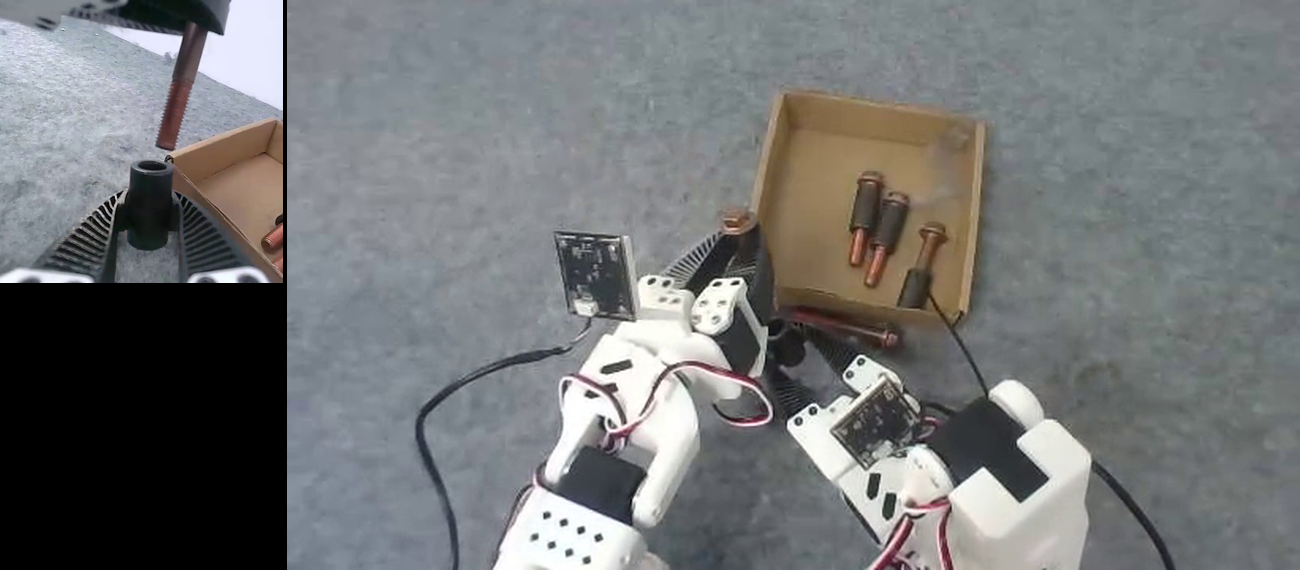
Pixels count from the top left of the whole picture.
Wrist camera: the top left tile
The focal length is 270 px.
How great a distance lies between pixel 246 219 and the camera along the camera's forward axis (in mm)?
194

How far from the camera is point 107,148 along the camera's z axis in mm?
239

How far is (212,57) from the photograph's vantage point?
1.504 feet

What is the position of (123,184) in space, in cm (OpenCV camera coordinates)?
(-1.4, 3.3, 20.4)

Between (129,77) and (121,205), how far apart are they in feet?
1.027

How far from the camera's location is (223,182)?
8.88 inches

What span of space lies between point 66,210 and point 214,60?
14.97 inches

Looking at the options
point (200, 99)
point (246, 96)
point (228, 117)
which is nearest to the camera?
point (228, 117)

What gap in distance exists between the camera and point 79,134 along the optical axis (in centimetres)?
25.0

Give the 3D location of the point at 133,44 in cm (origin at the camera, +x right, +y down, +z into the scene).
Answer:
(-1.6, -20.1, 55.9)

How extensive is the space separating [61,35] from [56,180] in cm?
39.8

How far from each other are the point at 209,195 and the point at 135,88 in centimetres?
20.6

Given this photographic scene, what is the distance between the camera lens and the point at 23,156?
21.2 cm

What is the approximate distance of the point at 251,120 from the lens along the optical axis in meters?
0.350

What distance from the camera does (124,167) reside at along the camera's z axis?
0.724 ft

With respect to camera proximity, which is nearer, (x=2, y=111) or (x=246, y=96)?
(x=2, y=111)

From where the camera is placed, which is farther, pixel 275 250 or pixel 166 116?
pixel 275 250

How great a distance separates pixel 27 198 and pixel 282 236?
173 millimetres

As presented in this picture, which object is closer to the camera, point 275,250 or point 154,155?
point 275,250

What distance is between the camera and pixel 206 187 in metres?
0.216

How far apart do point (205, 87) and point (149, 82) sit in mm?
95

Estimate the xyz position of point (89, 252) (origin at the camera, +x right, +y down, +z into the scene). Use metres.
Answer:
(-0.016, 0.034, 0.084)

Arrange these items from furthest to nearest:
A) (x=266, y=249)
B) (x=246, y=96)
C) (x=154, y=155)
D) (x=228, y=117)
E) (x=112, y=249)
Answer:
(x=246, y=96)
(x=228, y=117)
(x=154, y=155)
(x=266, y=249)
(x=112, y=249)
